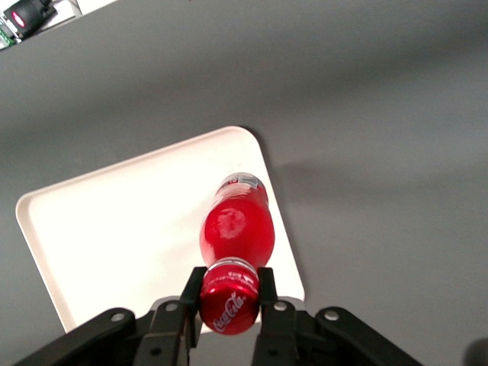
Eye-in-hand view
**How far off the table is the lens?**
0.371 meters

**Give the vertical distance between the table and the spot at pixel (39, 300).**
0.000 meters

